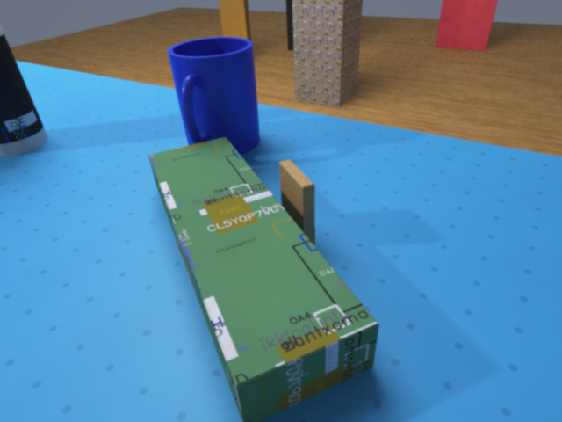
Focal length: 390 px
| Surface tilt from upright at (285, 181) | 0° |
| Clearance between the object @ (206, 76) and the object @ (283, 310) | 0.5 inches |
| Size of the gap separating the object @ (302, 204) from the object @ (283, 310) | 0.4 inches |
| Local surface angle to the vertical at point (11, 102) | 0° |
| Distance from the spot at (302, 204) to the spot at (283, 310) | 3.6 inches |
